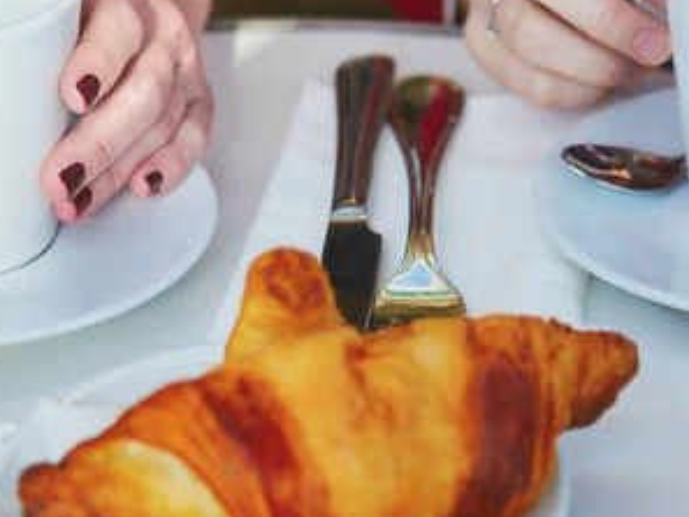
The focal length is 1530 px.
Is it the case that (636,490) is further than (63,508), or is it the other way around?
(636,490)

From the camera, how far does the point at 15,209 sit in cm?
69

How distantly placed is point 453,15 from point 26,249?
1.64ft

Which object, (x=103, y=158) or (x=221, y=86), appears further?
(x=221, y=86)

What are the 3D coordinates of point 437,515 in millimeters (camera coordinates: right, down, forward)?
(30, 83, 491)

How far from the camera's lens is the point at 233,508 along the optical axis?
18.9 inches

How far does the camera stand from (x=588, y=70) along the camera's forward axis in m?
0.83

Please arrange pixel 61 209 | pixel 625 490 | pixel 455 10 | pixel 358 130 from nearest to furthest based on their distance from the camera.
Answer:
pixel 625 490, pixel 61 209, pixel 358 130, pixel 455 10

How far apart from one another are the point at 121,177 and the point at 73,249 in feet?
0.14

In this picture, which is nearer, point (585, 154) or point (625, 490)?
point (625, 490)

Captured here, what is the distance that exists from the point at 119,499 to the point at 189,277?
256mm

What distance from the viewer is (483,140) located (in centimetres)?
84

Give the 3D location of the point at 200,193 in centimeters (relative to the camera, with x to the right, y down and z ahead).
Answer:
(-7, -3, 76)

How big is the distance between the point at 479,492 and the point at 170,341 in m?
0.23

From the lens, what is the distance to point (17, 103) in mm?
657

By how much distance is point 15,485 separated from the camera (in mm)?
524

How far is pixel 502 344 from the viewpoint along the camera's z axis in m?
0.51

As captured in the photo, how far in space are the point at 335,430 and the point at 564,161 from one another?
1.11 ft

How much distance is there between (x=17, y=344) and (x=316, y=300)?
185 mm

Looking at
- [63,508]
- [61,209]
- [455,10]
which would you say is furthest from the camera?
[455,10]

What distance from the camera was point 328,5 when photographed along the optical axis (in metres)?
2.43

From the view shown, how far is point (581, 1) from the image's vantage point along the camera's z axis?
31.9 inches

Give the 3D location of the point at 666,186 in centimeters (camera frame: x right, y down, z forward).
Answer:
(16, -4, 77)
